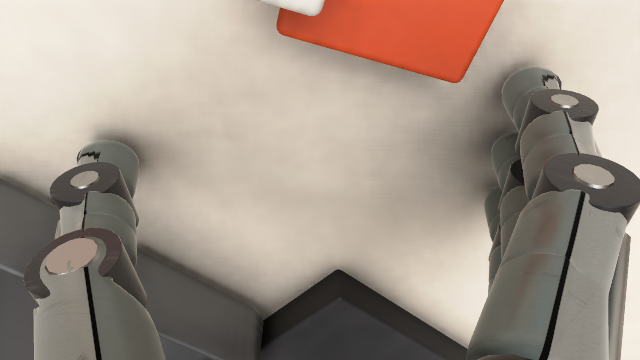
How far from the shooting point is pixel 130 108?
0.120 meters

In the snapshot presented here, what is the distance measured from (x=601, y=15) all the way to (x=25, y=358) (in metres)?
0.263

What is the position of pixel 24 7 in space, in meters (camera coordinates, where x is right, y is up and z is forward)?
(-0.073, 0.043, 0.102)

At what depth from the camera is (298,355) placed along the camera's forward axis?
0.573 ft

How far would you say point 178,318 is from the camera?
145 millimetres

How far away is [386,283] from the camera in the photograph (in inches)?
6.68

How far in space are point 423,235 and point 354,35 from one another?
0.087 m

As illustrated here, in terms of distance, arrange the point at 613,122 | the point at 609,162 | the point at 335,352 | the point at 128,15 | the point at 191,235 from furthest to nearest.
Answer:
the point at 335,352 → the point at 191,235 → the point at 613,122 → the point at 128,15 → the point at 609,162

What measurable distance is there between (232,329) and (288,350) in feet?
0.092

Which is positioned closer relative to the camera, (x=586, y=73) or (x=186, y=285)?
(x=586, y=73)

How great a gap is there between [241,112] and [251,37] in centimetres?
2.2

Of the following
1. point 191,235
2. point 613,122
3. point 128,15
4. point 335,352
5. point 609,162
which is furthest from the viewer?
point 335,352

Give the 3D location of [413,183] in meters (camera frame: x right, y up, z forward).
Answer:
(0.031, -0.001, 0.138)

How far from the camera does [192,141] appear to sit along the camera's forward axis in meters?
0.127

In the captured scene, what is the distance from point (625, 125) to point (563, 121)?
61 mm

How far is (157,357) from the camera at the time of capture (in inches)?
2.75

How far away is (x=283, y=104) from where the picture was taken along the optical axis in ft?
0.392

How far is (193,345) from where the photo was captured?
0.143 m

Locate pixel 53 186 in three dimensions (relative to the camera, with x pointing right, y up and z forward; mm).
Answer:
(-66, -2, 101)

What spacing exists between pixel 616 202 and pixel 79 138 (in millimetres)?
135

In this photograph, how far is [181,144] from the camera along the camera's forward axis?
0.418 ft

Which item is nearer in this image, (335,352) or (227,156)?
(227,156)
